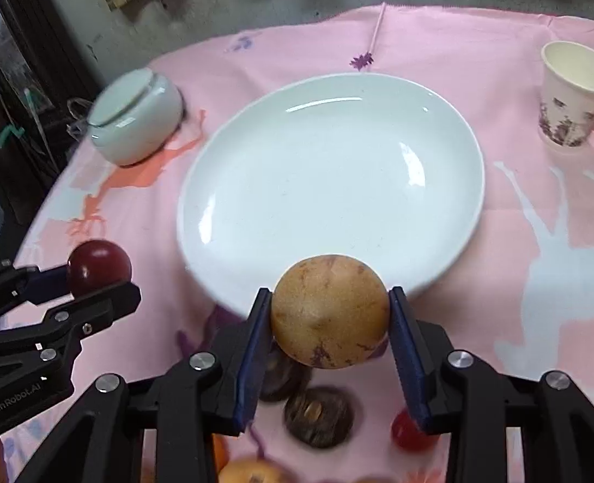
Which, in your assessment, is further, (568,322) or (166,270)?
(166,270)

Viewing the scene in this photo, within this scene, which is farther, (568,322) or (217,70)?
(217,70)

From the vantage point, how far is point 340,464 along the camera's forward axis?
0.181 meters

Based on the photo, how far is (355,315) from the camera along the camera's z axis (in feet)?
0.335

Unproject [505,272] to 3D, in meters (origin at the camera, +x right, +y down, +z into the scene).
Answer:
(0.145, 0.025, 0.201)

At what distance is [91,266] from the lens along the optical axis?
0.148 meters

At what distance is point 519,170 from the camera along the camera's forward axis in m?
0.230

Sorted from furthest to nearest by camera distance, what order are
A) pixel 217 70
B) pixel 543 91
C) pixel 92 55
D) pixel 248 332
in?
pixel 92 55
pixel 217 70
pixel 543 91
pixel 248 332

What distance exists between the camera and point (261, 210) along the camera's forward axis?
292 millimetres

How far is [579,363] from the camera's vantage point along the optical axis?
0.150 m

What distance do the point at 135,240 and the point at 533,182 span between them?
38.2 cm

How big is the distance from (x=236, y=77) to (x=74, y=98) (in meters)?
1.042

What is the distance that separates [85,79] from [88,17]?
28.1cm

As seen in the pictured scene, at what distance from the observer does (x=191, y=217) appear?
0.939 ft

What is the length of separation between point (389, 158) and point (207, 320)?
8.09 inches

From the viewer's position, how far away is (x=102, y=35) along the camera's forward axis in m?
0.996

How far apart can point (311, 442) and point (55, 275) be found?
0.579 feet

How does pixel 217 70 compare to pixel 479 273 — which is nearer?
pixel 479 273

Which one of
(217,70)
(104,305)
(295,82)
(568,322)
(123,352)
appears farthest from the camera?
(217,70)

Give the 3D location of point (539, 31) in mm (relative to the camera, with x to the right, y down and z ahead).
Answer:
(312, -271, 287)

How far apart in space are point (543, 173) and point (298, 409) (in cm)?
26.0

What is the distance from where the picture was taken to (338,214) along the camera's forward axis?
267mm

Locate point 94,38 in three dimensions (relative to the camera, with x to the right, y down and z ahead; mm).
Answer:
(-876, -801, 1011)
